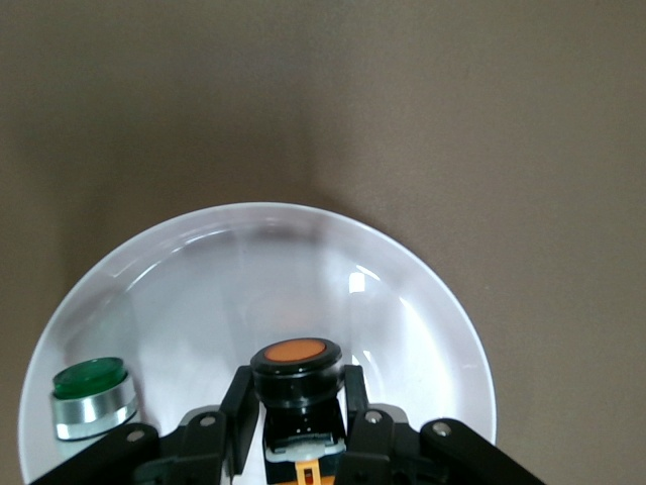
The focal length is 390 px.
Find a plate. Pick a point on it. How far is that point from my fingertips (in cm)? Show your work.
Where the fingertips would meet: at (299, 386), depth ≈ 16.4 cm
Plate: at (216, 283), depth ≈ 15.3 cm
Ahead = object depth - fingertip depth = 15.3 - 16.4 = -1.1 cm
Right of the fingertips ≈ -3.2 cm
Down from the fingertips ≈ -4.4 cm
Distance = √(ahead² + right² + down²) = √((-1.1)² + (-3.2)² + (-4.4)²) = 5.6 cm
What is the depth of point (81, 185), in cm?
15.4
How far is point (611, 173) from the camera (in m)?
0.170
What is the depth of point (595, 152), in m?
0.168
